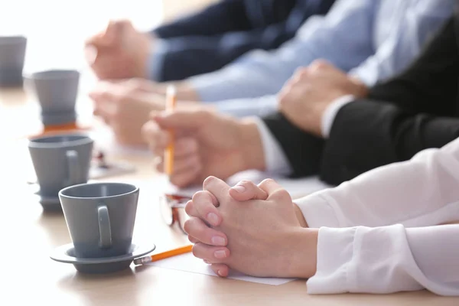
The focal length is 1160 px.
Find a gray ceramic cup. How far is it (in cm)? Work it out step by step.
Location: (100, 218)
Edge pixels: (94, 183), (107, 256)
Apparent size = √((107 − 94)² + (256 − 183)²) = 74 px
True size ≈ 9.0 cm
Distance = focal length × true size ÷ apparent size = 1160 × 9.0 ÷ 74 = 141.1 cm
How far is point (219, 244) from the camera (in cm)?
141.2
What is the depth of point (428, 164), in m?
1.58
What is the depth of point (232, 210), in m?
1.43
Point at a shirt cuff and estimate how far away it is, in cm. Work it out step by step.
Location: (333, 262)
Edge pixels: (326, 294), (340, 229)
Apparent size = √((340 − 326)² + (294 − 229)²) = 66 px
True size ≈ 7.9 cm
Distance = focal length × true size ÷ apparent size = 1160 × 7.9 ÷ 66 = 138.8 cm
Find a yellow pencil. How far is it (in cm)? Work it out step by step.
Location: (170, 146)
Edge pixels: (168, 174), (171, 86)
Apparent size = √((171 − 168)² + (174 − 86)²) = 88 px
True size ≈ 15.5 cm
Distance = focal length × true size ÷ apparent size = 1160 × 15.5 ÷ 88 = 204.3 cm
